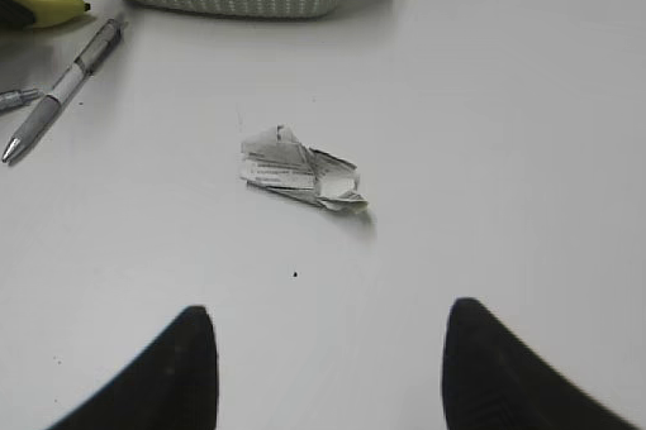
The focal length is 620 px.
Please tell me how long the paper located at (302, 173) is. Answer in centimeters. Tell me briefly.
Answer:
The physical length of the paper located at (302, 173) comes to roughly 7.7 centimetres.
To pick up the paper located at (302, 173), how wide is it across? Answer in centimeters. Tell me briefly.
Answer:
The paper located at (302, 173) has a width of 3.3 centimetres.
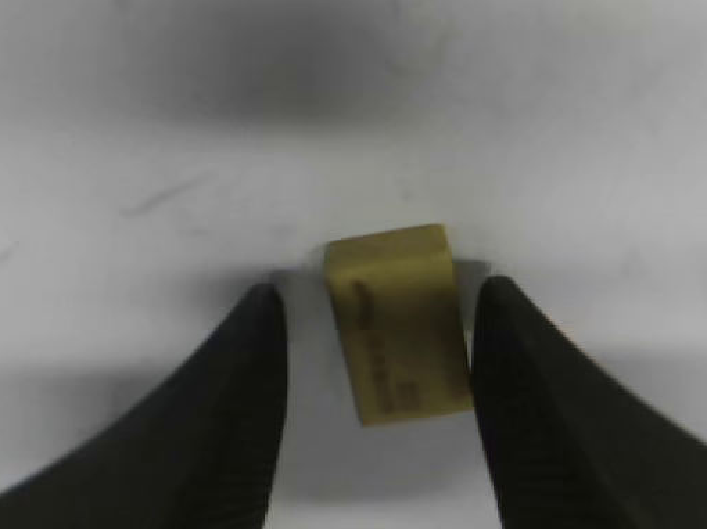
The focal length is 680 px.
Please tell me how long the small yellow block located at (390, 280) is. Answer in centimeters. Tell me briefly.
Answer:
The physical length of the small yellow block located at (390, 280) comes to roughly 3.3 centimetres.
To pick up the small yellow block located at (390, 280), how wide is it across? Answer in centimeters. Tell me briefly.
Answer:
The small yellow block located at (390, 280) has a width of 2.0 centimetres.
